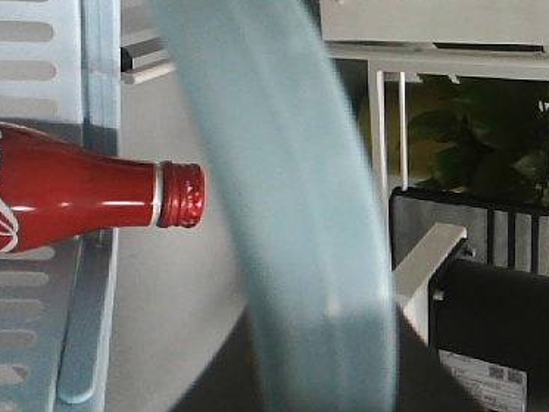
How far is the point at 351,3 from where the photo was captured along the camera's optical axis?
1.296 metres

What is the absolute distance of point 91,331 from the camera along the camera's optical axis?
0.291m

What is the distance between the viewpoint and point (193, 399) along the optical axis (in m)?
0.083

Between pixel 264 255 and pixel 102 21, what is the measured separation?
0.263m

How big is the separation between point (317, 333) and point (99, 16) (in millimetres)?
266

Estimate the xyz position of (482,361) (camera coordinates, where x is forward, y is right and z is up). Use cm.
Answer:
(47.6, 13.5, -10.1)

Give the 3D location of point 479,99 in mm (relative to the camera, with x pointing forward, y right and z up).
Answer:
(1466, 422, 220)

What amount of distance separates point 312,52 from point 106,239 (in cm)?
26.8

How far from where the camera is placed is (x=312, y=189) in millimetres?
74

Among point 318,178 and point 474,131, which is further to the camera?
point 474,131

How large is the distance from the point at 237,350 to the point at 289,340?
15mm

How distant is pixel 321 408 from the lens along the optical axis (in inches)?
3.05

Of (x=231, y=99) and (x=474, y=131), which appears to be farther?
(x=474, y=131)

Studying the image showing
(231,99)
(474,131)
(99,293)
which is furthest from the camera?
(474,131)

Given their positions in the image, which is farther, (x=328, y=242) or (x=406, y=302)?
(x=406, y=302)

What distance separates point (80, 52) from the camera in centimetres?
31.6

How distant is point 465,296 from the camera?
480 mm

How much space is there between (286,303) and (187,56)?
0.089 ft

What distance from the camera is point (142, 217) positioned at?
0.293 meters

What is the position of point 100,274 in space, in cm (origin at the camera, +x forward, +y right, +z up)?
(31.8, -7.3, -2.9)

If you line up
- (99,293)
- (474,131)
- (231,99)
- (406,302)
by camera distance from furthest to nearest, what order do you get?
1. (474,131)
2. (406,302)
3. (99,293)
4. (231,99)

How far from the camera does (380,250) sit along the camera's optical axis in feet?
0.250

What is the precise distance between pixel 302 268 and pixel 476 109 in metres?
1.468
